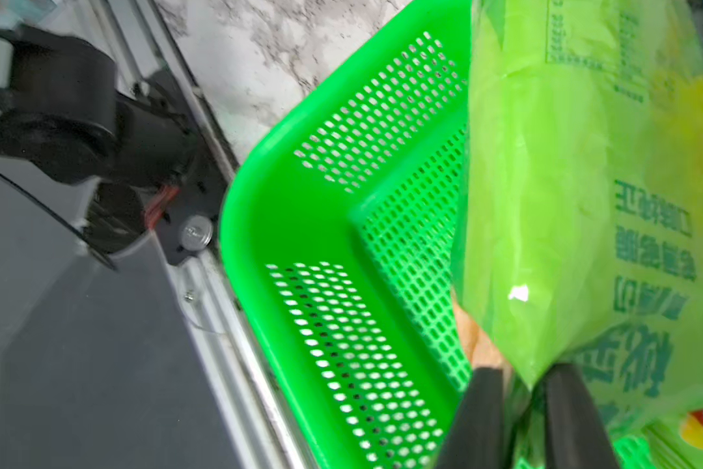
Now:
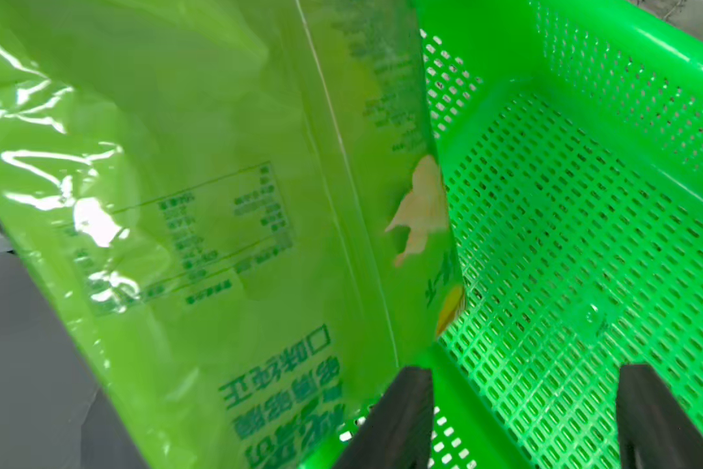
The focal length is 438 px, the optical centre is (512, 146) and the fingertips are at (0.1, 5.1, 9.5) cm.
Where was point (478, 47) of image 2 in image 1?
[469, 55]
